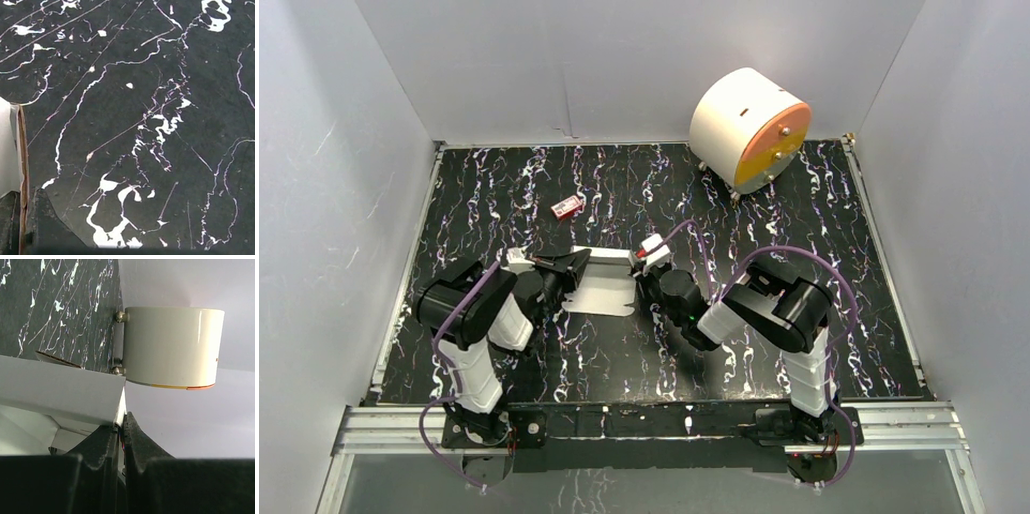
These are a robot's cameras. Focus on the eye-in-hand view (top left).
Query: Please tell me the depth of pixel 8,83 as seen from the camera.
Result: 21.3 centimeters
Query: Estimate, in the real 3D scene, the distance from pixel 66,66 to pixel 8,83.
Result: 4.1 centimeters
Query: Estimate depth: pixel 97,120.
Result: 21.6 centimeters
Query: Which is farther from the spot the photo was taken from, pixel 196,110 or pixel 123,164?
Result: pixel 196,110
